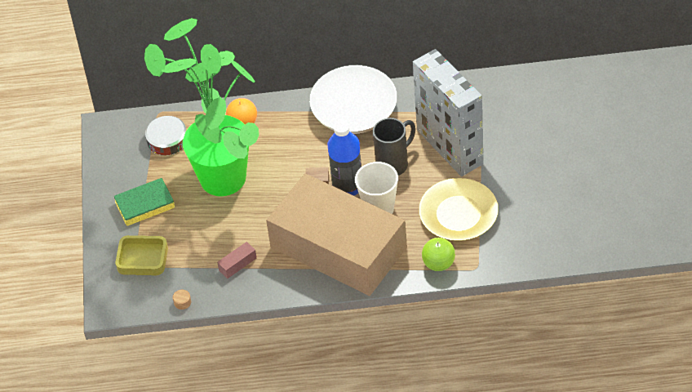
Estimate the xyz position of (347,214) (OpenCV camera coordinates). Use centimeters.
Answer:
(0.2, 3.6, 394.5)

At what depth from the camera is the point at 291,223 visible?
12.927 ft

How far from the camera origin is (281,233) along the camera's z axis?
395.5cm

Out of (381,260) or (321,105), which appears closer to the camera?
(381,260)

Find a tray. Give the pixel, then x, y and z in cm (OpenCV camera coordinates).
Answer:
(141, 255), at (-40.6, 11.7, 402.5)

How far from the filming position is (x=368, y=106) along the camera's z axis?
4.23 meters

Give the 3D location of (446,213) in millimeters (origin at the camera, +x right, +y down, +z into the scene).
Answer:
(201, 35, 4038)

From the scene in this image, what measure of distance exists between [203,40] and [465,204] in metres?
0.79

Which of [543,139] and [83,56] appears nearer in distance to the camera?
[543,139]

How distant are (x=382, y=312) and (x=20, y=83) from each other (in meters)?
1.22

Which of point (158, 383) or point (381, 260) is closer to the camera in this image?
point (381, 260)

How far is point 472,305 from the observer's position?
4.77 meters

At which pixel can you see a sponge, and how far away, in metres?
(144, 202), 4.082 metres

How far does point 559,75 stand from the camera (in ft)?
13.95

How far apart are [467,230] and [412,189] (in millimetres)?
159

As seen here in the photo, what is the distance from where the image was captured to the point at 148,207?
13.359 feet

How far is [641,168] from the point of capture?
4.08 metres

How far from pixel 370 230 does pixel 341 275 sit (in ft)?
0.34

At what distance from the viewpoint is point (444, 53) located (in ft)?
15.02
